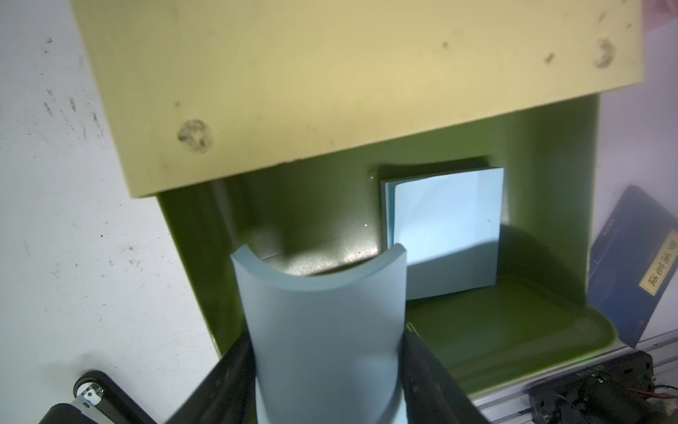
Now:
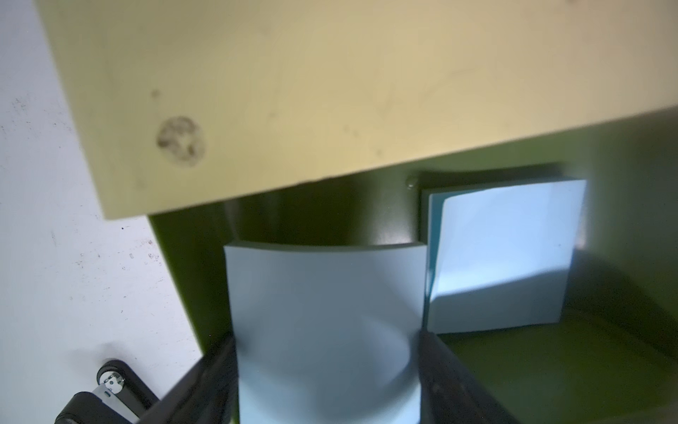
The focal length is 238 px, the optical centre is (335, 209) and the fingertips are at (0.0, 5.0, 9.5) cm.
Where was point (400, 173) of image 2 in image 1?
[362, 167]
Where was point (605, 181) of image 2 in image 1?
[517, 168]
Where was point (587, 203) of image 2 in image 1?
[507, 186]
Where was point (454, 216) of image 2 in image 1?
[406, 200]
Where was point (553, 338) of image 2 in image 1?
[493, 298]
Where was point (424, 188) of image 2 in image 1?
[382, 179]
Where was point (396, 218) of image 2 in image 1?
[361, 205]
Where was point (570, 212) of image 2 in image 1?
[494, 194]
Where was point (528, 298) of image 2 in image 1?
[469, 266]
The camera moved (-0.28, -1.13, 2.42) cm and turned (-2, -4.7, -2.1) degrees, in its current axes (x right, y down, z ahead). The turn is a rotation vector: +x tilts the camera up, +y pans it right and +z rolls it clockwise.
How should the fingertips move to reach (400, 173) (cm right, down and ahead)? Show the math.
Match in image 1: (362, 167)
Lens distortion: small
Without the rotation = (362, 167) rotated by (2, 4.7, 2.1) degrees = (384, 159)
Shift in x = 384 − 400 = -16 px
Pixels from centre = 384 − 335 = 49 px
Depth = (focal length × move right − pixels from centre × move ahead) ÷ shift = (238 × (-0.28) − 49 × 2.42) ÷ (-16) = (-66.64 − 118.58) ÷ (-16) = -185.22 ÷ (-16) = 11.6 cm
Right of the camera ≈ 3.2 cm
Down from the camera ≈ -1.6 cm
Offset = (right, down, depth) − fingertips = (3.2, -1.6, 11.6) − (0.0, 5.0, 9.5) = (3.2, -6.6, 2.1) cm
Is that point where the fingertips would close? no
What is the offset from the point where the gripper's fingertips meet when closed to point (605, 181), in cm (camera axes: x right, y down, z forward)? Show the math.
Match in image 1: (517, 168)
Lens distortion: small
Without the rotation = (517, 168) rotated by (2, 4.7, 2.1) degrees = (553, 164)
Shift in x = 553 − 605 = -52 px
Pixels from centre = 553 − 335 = 218 px
Depth = (focal length × move right − pixels from centre × move ahead) ÷ shift = (238 × (-0.28) − 218 × 2.42) ÷ (-52) = (-66.64 − 527.56) ÷ (-52) = -594.2 ÷ (-52) = 11.4 cm
Right of the camera = (x − centre x) × depth ÷ focal length = (605 − 335) × 11.4 ÷ 238 = 12.9 cm
Down from the camera = (y − centre y) × depth ÷ focal length = (181 − 209) × 11.4 ÷ 238 = -1.3 cm
Offset = (right, down, depth) − fingertips = (12.9, -1.3, 11.4) − (0.0, 5.0, 9.5) = (12.9, -6.3, 1.9) cm
Is that point where the fingertips would close? no
